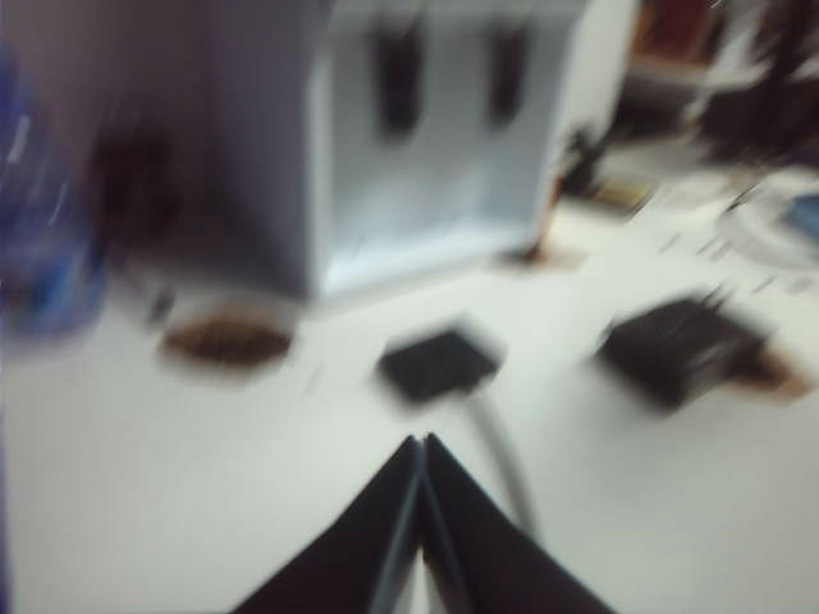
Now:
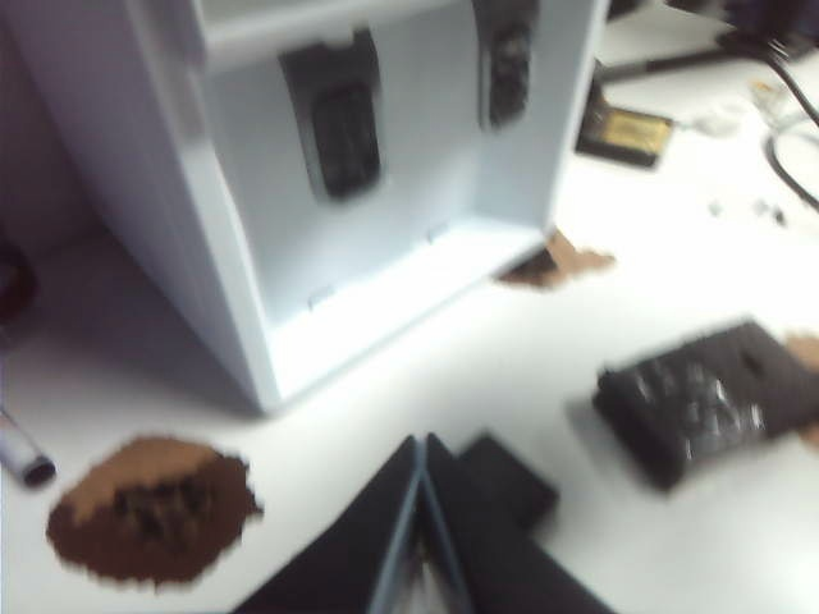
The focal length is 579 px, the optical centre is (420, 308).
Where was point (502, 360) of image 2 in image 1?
[487, 295]
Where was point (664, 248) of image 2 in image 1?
[625, 256]
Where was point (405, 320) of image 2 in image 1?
[421, 262]
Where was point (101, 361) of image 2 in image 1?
[208, 266]
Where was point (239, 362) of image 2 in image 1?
[306, 249]
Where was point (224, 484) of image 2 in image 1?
[279, 328]
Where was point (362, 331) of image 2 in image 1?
[390, 263]
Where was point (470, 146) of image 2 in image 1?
[483, 157]
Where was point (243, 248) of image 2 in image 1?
[326, 156]
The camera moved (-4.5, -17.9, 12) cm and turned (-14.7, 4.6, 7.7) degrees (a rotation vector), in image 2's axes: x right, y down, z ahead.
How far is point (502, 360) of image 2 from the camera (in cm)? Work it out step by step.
Match in image 1: (487, 295)
Lens distortion: small
Without the rotation = (487, 295) rotated by (14.7, -4.6, -7.7) degrees = (429, 137)
Disparity in y = 137 - 360 = -223 px
Pixels from centre = 137 - 308 = -171 px
Depth = (focal length · move down - pixels from centre · move ahead) / disparity = (579 · (-17.9) - (-171) · 12) / (-223) = (-10364.1 - (-2052)) / (-223) = -8312.1 / (-223) = 37.3 cm
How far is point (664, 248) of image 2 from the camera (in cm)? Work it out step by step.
Match in image 1: (625, 256)
Lens distortion: small
Without the rotation = (625, 256) rotated by (14.7, -4.6, -7.7) degrees = (566, 77)
Disparity in y = 77 - 248 = -171 px
Pixels from centre = 77 - 308 = -231 px
Depth = (focal length · move down - pixels from centre · move ahead) / disparity = (579 · (-17.9) - (-231) · 12) / (-171) = (-10364.1 - (-2772)) / (-171) = -7592.1 / (-171) = 44.4 cm
